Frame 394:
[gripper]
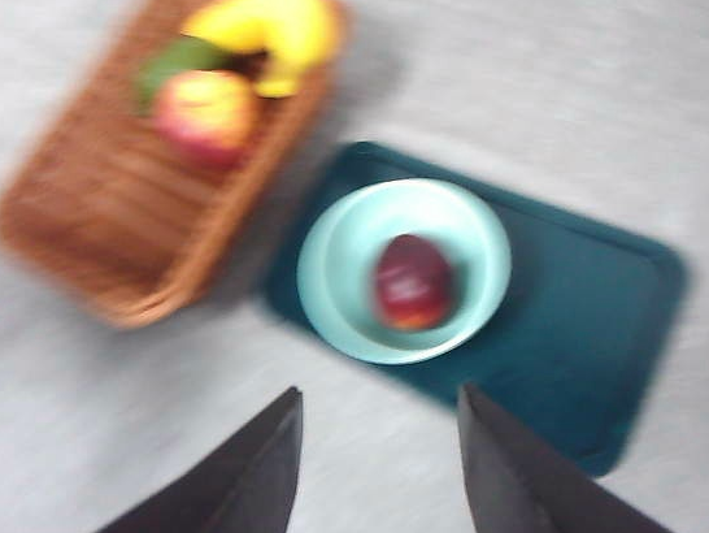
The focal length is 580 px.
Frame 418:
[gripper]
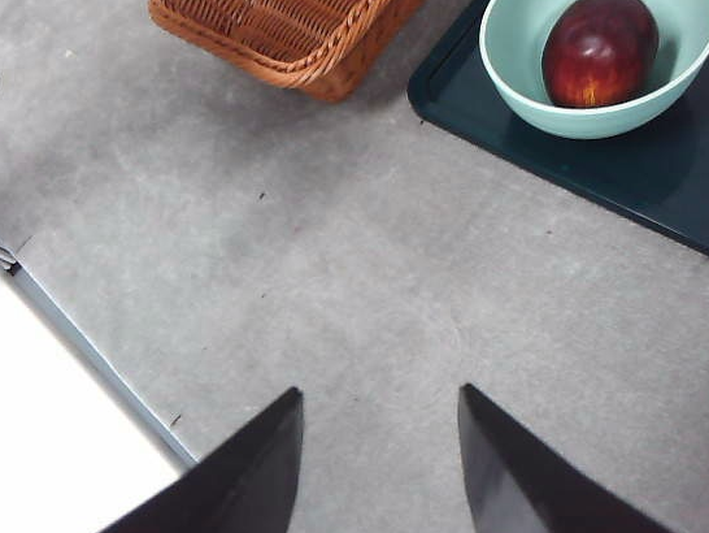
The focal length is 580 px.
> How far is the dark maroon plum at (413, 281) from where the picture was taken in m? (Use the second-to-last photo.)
0.349
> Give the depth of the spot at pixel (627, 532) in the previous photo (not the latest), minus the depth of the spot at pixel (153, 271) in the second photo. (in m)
-0.349
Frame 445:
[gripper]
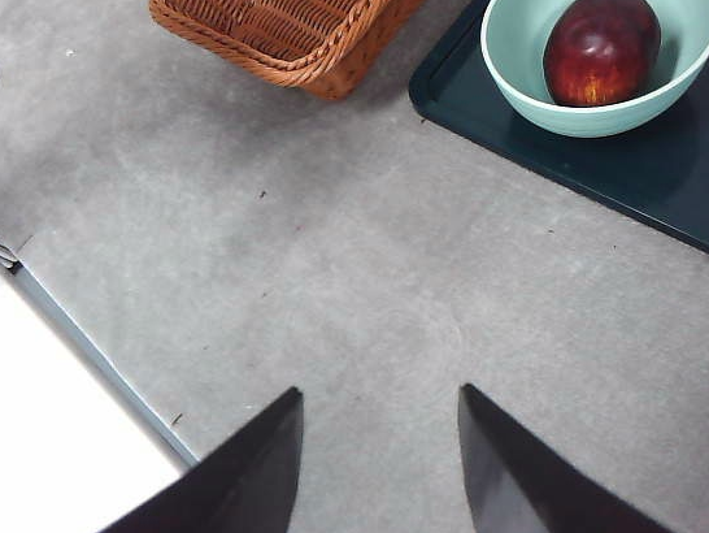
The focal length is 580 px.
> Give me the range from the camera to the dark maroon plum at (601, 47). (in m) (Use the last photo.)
0.293
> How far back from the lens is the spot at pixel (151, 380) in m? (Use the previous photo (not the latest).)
0.381
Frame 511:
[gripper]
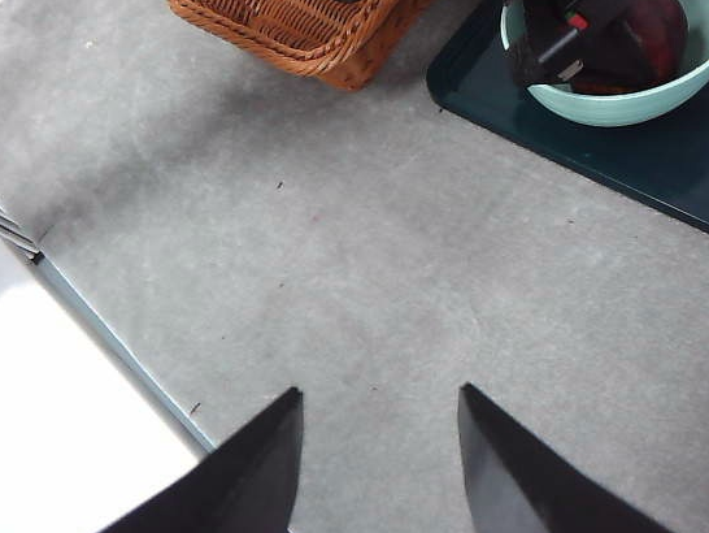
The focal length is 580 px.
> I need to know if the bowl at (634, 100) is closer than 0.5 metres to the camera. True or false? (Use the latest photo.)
true
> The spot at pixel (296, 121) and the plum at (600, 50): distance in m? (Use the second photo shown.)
0.216
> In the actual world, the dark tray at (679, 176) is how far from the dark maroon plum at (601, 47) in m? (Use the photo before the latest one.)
0.082
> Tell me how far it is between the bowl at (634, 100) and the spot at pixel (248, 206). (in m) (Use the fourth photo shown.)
0.253
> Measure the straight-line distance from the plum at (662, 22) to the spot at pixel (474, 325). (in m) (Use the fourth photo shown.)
0.179
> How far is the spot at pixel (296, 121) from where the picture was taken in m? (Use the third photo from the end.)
0.430
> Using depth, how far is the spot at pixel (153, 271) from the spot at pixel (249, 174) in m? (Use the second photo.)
0.096
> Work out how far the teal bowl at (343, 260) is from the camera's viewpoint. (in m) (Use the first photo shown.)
0.391
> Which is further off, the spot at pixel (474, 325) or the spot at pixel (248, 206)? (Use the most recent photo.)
spot at pixel (248, 206)
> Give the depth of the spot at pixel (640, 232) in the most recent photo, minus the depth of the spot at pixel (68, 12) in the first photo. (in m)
-0.328
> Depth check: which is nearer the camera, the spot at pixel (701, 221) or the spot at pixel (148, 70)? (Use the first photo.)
spot at pixel (701, 221)
